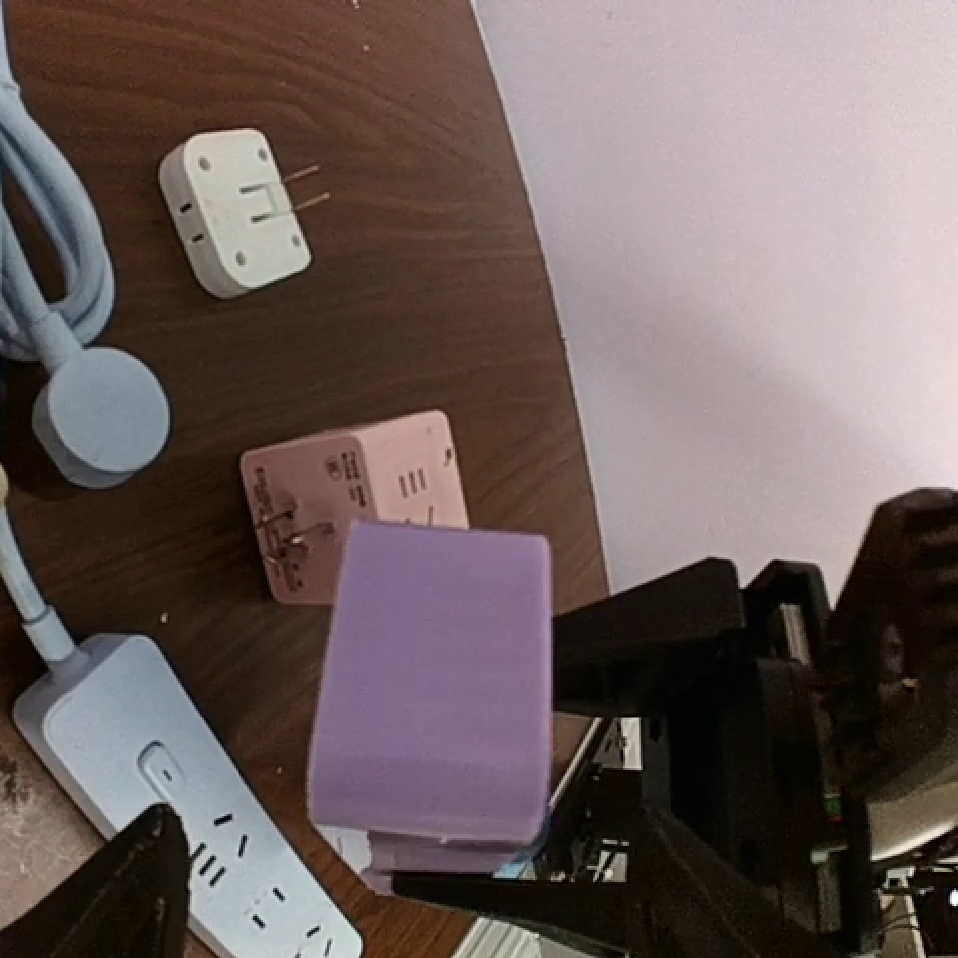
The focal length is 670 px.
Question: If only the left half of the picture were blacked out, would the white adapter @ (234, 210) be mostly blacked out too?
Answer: Yes

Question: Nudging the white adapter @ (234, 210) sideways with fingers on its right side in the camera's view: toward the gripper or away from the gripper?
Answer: Away from the gripper

